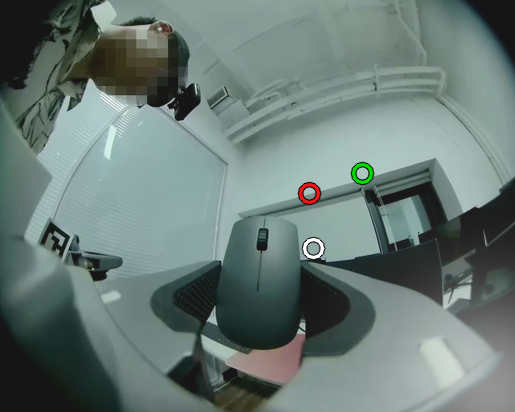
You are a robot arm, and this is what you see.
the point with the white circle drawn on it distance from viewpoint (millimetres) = 1021
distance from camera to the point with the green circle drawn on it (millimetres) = 865
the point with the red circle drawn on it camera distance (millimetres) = 1073
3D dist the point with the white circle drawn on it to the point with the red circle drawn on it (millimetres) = 491
